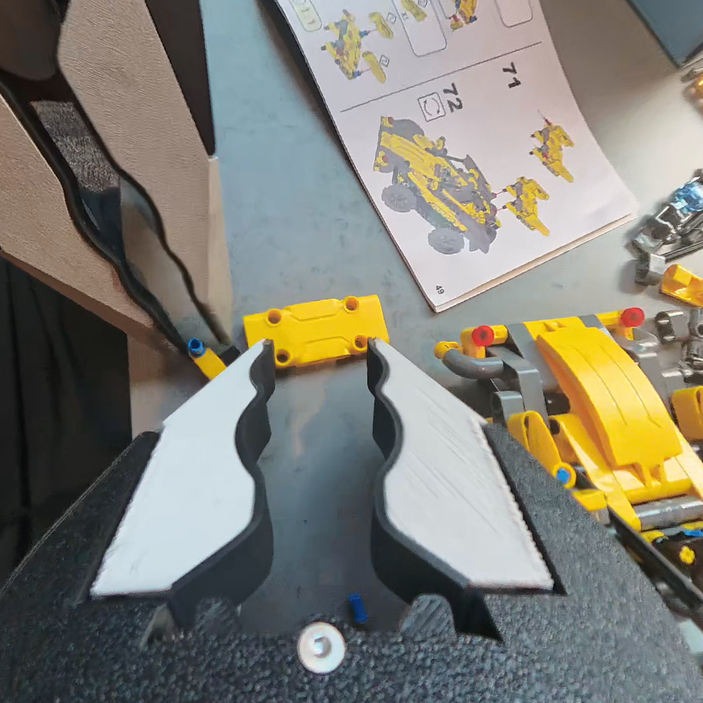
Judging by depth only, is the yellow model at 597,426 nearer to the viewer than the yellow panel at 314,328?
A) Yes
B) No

A)

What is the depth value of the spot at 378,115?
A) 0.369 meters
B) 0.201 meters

B)

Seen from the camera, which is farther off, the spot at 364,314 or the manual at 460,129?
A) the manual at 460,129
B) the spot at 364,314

A)

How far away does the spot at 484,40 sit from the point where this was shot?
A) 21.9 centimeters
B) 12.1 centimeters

A)

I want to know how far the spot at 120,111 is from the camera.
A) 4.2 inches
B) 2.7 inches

A)

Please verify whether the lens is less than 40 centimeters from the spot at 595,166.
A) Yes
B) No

A)

